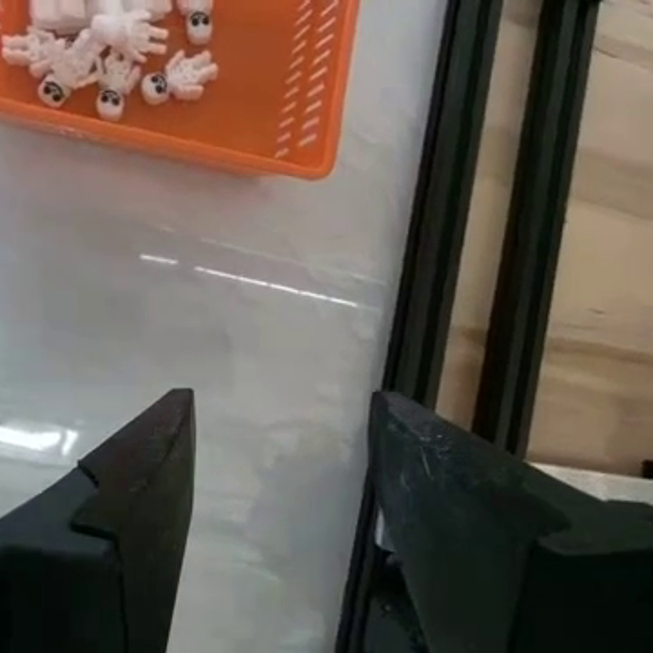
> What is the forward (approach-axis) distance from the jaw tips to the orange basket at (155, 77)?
It's 18.0 cm.
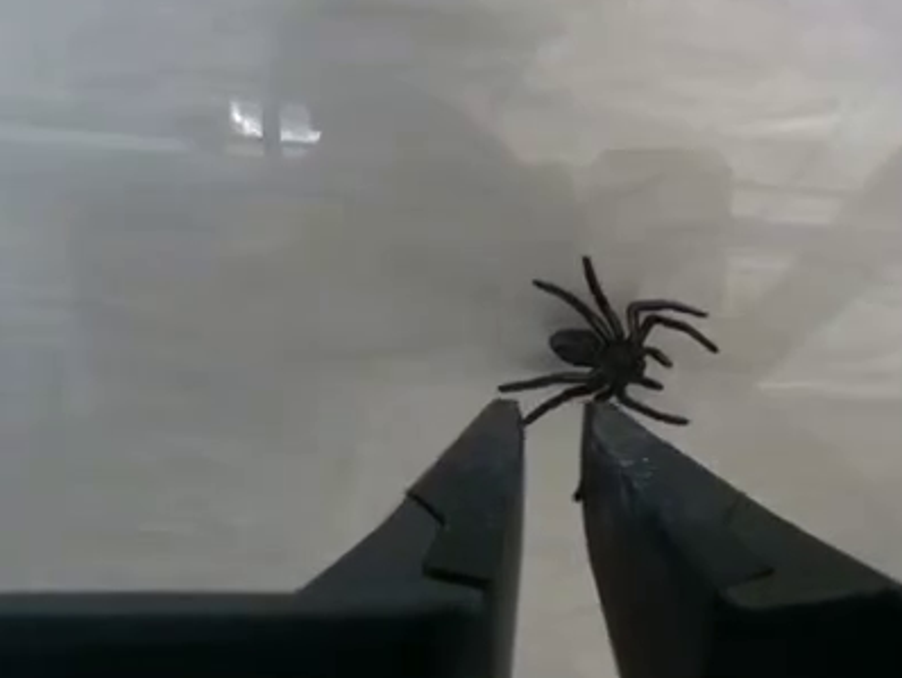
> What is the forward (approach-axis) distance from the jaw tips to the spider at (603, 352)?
It's 1.9 cm.
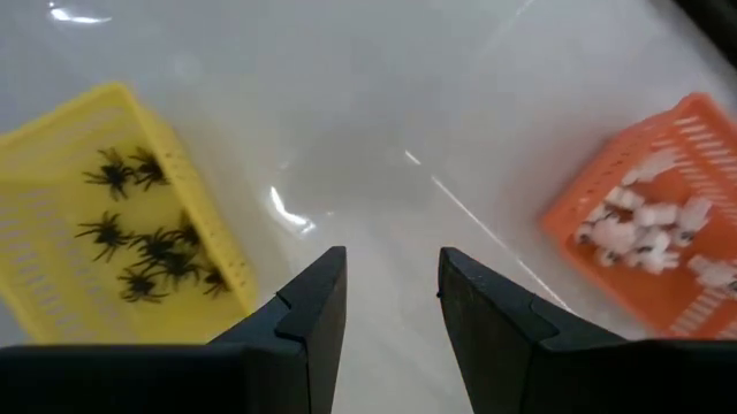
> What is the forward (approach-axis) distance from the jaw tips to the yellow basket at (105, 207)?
It's 13.1 cm.
